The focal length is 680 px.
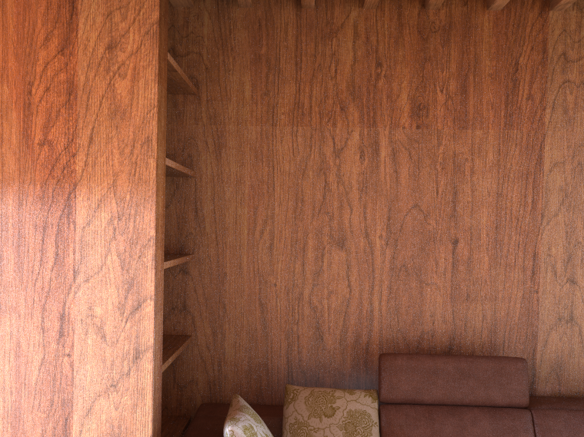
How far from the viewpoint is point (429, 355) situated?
293cm

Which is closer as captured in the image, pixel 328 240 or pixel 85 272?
pixel 85 272

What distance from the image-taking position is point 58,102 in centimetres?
231

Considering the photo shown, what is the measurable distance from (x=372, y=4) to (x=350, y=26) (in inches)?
5.5

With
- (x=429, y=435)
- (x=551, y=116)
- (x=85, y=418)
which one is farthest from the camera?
(x=551, y=116)

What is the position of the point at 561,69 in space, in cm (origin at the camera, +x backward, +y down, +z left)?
(-313, -67, -121)

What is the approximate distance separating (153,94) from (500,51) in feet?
5.46

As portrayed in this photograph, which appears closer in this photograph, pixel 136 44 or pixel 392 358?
pixel 136 44

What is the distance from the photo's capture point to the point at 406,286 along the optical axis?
313cm

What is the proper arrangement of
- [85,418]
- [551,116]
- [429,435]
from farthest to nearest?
1. [551,116]
2. [429,435]
3. [85,418]

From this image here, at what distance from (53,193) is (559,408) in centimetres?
223

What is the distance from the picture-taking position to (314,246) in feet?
10.3

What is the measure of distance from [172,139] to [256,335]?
38.8 inches

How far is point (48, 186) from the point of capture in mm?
2309

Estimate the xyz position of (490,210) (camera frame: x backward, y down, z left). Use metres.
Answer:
(-3.12, -0.03, -0.90)

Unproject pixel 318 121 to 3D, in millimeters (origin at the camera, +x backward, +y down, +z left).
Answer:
(-3141, -442, -122)

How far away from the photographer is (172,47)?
3.15 m

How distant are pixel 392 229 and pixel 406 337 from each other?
502mm

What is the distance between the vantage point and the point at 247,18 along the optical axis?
3149 mm

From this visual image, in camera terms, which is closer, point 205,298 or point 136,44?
point 136,44

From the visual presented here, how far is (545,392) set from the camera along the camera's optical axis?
3115 mm

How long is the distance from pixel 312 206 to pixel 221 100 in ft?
2.09

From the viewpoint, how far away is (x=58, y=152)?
2.31m
